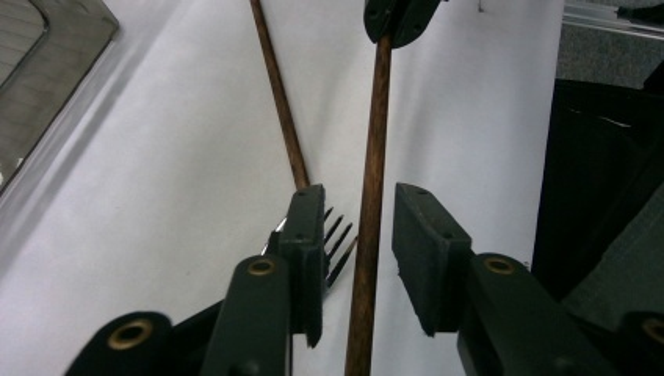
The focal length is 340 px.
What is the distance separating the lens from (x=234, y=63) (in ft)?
0.64

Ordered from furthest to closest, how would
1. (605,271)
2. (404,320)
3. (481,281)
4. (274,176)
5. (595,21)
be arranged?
(595,21) > (605,271) > (274,176) > (404,320) > (481,281)

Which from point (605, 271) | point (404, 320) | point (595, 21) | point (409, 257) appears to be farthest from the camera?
point (595, 21)

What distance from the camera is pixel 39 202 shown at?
16.8 centimetres

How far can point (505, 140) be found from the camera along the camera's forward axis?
0.17 m

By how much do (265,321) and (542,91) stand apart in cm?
18.8

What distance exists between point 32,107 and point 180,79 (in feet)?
0.23

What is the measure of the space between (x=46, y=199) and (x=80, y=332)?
70mm

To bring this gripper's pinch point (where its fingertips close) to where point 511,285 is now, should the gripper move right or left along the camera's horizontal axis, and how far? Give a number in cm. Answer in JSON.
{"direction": "right", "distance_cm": 2.4}

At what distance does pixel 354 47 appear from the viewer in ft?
0.64

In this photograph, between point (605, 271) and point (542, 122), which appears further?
point (605, 271)

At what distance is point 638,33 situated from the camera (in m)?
0.94

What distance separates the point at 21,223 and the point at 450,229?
7.86 inches

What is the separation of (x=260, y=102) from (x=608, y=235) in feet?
0.71

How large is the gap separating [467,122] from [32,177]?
0.23 meters

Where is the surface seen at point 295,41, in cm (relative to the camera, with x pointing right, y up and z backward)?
(-2.1, 8.5, -19.7)

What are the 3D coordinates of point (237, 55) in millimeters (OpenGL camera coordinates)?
(-55, 77, -195)

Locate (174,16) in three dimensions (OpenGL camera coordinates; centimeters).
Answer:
(-9.7, 10.6, -20.8)

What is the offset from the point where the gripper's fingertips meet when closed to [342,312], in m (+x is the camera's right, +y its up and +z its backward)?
(-0.005, -0.045, -0.031)

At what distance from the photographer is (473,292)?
6.7cm

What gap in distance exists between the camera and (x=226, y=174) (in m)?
0.17

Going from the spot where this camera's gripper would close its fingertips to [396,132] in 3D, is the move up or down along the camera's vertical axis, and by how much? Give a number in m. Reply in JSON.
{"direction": "up", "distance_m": 0.036}

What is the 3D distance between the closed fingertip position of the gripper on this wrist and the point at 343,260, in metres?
0.05

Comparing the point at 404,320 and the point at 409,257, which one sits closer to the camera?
the point at 409,257

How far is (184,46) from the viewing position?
0.20m

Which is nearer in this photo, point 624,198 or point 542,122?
point 542,122

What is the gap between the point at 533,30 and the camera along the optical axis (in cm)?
19.3
